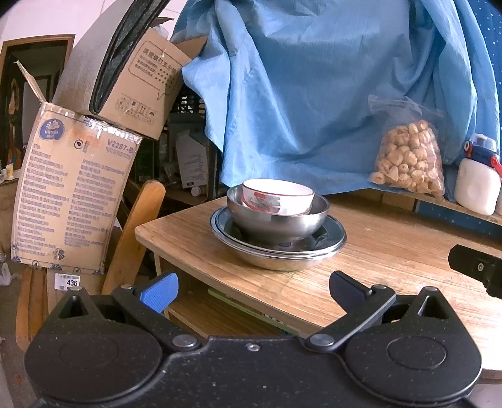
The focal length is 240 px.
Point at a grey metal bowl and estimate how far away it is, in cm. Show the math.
Pixel: (270, 228)
Edges: (230, 211), (323, 221)
Size in the image = √((323 − 230)² + (221 − 211)²) = 94 px
True size ≈ 10.6 cm
Distance from the camera = focal length × true size ÷ size in the image = 240 × 10.6 ÷ 94 = 27.1 cm
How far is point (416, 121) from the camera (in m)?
0.360
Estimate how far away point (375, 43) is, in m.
0.334
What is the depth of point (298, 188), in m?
0.298
